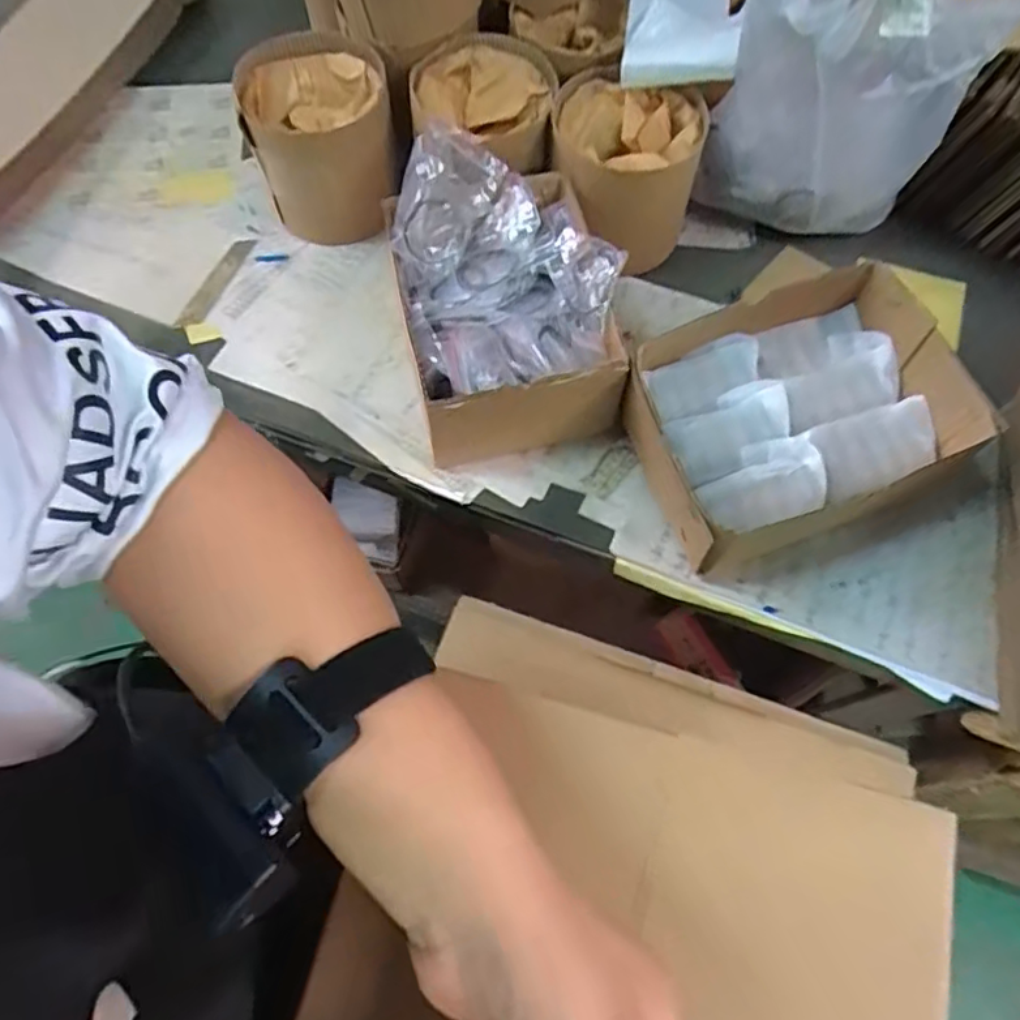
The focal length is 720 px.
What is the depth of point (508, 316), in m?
0.495
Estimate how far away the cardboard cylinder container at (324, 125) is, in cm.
63.3
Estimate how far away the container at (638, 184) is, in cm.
59.9
